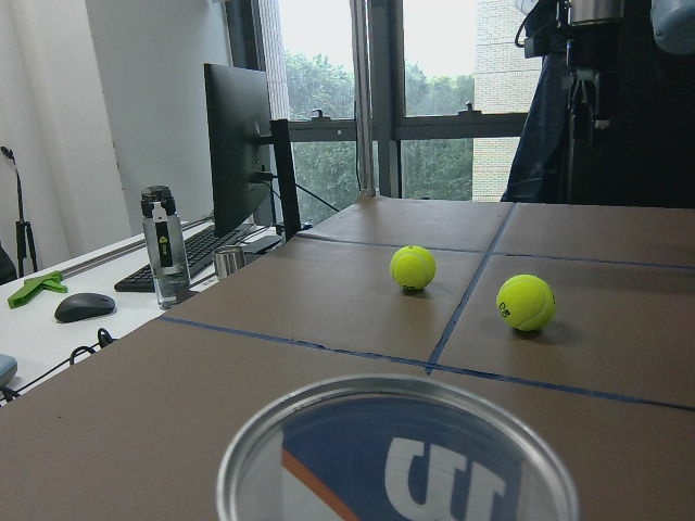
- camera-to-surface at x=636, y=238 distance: 0.936 meters
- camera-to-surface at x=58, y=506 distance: 0.391 meters
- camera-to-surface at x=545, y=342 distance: 0.591 meters
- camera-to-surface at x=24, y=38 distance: 2.203 meters
